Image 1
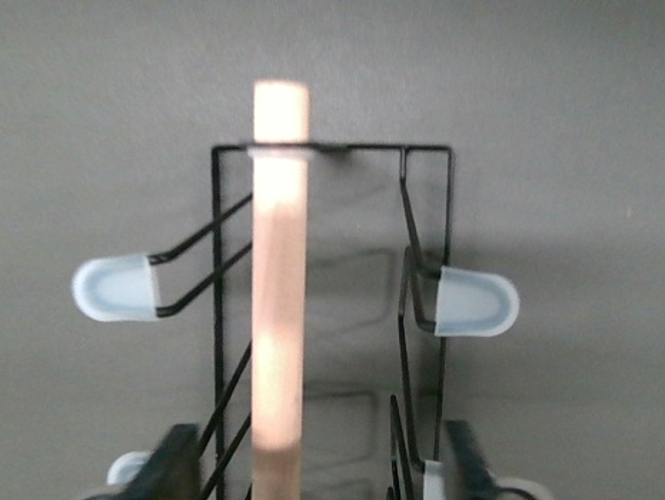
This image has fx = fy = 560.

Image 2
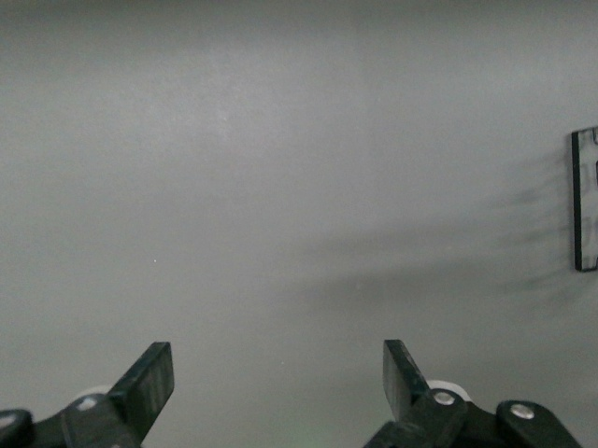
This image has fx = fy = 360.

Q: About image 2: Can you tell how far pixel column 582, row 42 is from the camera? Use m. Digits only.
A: 0.525
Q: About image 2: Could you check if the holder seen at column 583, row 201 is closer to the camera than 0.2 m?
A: No.
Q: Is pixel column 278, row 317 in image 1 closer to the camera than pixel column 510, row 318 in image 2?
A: Yes.
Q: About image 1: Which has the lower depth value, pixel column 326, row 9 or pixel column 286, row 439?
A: pixel column 286, row 439
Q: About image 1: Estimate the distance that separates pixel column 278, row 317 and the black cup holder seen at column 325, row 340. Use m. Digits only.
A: 0.182
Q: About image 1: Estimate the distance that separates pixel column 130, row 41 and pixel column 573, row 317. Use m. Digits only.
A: 0.294
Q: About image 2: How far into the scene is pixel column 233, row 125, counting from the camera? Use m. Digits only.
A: 0.539
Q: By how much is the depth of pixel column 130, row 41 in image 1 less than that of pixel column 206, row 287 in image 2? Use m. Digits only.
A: 0.274
